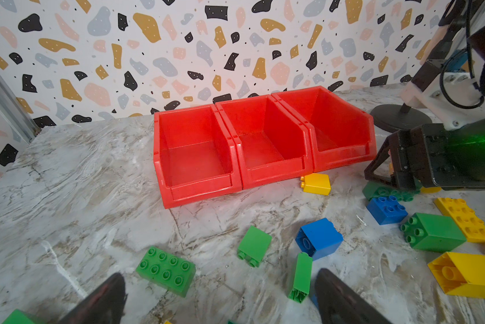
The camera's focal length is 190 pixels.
To separate the green lego seen at (x=254, y=245) from the green brick seen at (x=162, y=268) by inserting the gripper between them, on which side of the green brick seen at (x=162, y=268) does it enter in the image, left or right?
Right.
If the aim is to nudge the green lego seen at (x=254, y=245) so it ends up further from the green brick seen at (x=162, y=268), should the gripper contact the green lego seen at (x=254, y=245) on its left or right side from the camera's perspective?
Left.
If a tag for the gripper must sit beside it facing the blue lego seen at (x=319, y=239), should it go on the gripper's right or left side?
Right.
